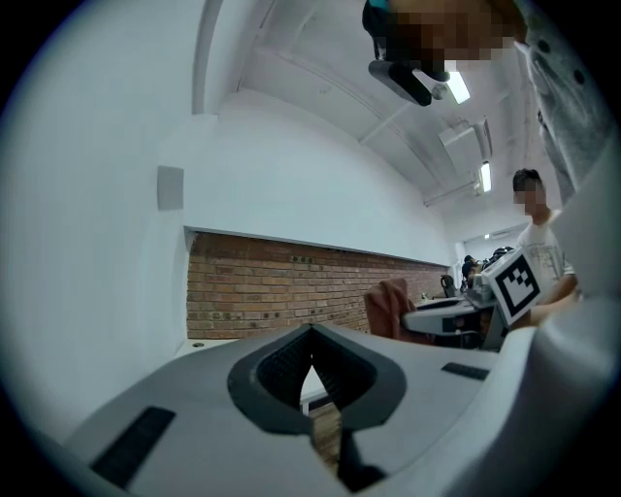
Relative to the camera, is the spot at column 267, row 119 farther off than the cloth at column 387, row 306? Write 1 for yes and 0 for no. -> 1
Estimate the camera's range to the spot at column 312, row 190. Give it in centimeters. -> The spot at column 312, row 190 sits about 131.2 centimeters away.
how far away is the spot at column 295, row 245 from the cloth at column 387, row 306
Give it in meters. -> They're about 1.101 meters apart.
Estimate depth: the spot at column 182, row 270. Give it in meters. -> 0.746 meters from the camera.
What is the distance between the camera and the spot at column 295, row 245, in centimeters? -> It's 126.1 centimeters away.
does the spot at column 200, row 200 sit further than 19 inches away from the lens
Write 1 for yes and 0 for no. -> 1
